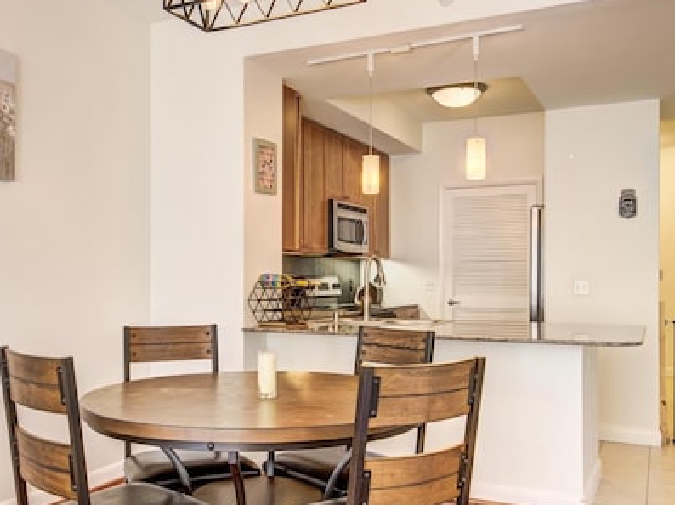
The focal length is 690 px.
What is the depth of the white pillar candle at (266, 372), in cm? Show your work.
Endpoints: (266, 351), (268, 399)
Real size ≈ 14.1 cm
Size in pixels = √((268 − 266)² + (399 − 351)²) = 48 px
Depth = focal length × real size ÷ size in pixels = 690 × 14.1 ÷ 48 = 202.7 cm
